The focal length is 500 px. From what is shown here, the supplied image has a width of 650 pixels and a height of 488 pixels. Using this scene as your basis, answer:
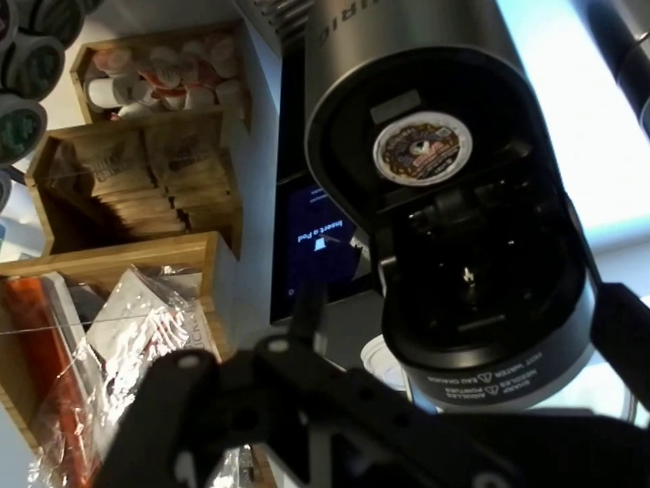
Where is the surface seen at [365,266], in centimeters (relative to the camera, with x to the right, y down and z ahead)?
(2.6, 1.4, 31.5)

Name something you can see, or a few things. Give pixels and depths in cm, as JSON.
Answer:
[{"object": "raised lid", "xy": [491, 372], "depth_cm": 21.5}]

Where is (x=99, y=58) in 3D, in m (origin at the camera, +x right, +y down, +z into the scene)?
(-0.219, -0.181, 0.506)

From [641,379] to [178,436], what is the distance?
115 mm

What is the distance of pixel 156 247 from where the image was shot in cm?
34.9

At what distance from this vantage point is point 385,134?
24.2 centimetres

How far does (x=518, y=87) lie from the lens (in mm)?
221

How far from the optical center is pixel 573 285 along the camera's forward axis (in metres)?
0.218

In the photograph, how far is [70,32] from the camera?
389 mm

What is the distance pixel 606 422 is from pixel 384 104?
17.4cm

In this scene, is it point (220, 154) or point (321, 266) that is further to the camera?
point (220, 154)

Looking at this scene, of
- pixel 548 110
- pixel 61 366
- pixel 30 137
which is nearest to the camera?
pixel 30 137

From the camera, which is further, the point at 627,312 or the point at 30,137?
the point at 30,137

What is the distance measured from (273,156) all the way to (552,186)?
32.5cm

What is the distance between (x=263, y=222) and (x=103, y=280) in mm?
141

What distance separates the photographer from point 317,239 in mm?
349

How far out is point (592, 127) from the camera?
61.3 cm

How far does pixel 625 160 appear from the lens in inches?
25.99
